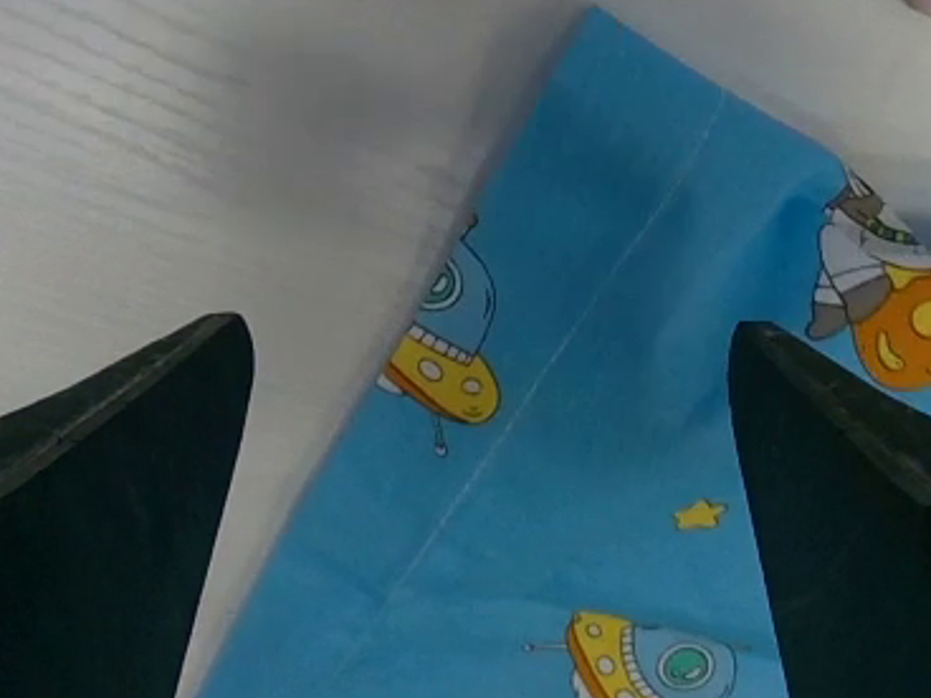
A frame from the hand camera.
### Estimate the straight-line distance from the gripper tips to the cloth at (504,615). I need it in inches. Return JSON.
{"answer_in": 4.6}

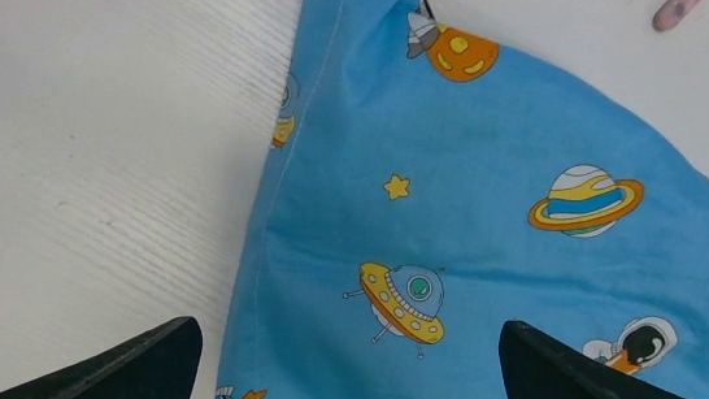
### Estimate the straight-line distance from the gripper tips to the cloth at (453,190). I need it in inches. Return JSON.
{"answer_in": 5.3}

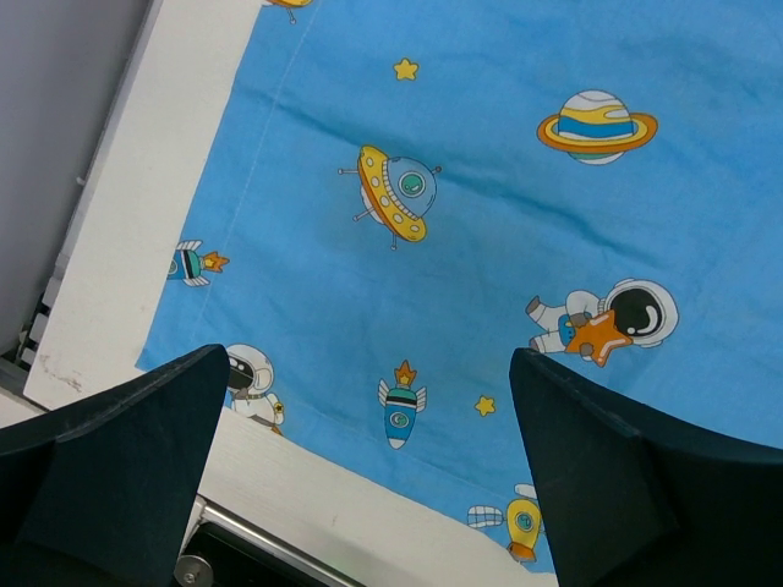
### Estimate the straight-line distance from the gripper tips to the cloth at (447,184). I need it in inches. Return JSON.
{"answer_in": 5.5}

